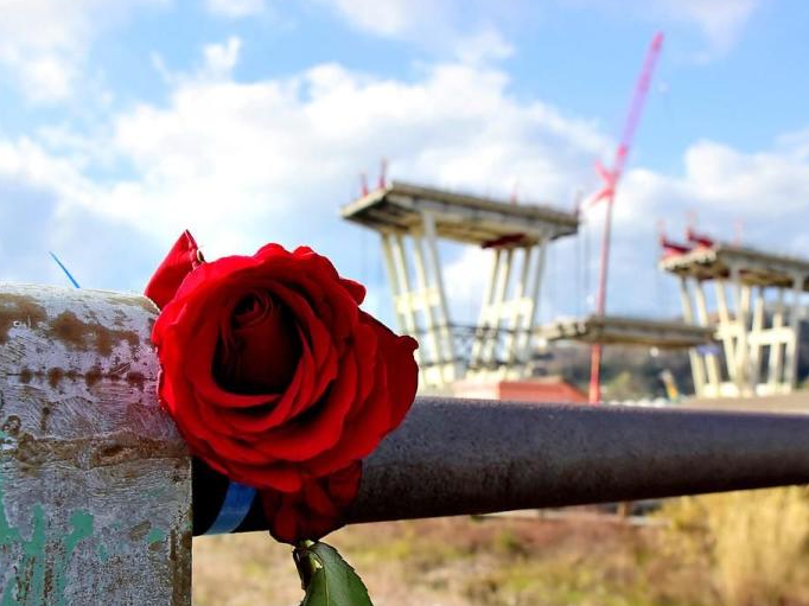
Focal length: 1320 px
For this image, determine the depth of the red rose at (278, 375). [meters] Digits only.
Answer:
0.394
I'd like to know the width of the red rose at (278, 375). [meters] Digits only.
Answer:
0.092
